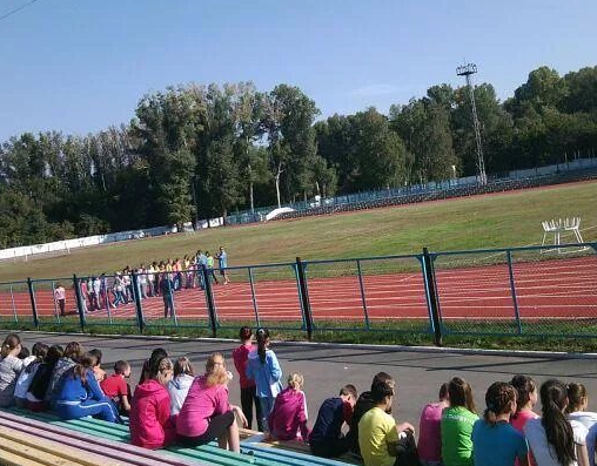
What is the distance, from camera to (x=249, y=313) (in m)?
20.1

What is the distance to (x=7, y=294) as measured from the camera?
110 feet

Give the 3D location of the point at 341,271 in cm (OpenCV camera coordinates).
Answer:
(176, 160, 2793)

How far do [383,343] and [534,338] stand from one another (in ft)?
9.80

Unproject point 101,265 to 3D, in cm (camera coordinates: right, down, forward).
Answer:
(-1575, 264, 5372)

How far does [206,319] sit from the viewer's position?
63.8ft

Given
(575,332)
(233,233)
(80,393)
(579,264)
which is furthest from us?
(233,233)

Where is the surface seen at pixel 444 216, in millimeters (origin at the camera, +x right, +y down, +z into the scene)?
(10533, -1181, 49166)

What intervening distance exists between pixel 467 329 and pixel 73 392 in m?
7.81

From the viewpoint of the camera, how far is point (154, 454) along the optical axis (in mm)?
5945

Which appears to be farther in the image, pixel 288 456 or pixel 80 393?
pixel 80 393

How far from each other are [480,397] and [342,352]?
176 inches

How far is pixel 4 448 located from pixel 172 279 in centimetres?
1523

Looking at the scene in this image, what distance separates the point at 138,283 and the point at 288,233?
38.7 m

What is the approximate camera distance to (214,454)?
644 centimetres

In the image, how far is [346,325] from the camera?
617 inches

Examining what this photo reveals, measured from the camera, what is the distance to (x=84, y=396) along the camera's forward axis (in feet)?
27.6

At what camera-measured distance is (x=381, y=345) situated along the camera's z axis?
45.2 ft

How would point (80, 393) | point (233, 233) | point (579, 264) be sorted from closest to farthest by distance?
point (80, 393) < point (579, 264) < point (233, 233)

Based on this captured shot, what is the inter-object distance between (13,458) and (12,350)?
4491 millimetres

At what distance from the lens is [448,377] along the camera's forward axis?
10.7 metres

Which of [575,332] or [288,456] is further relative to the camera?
[575,332]

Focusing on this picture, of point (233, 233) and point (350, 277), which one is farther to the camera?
point (233, 233)
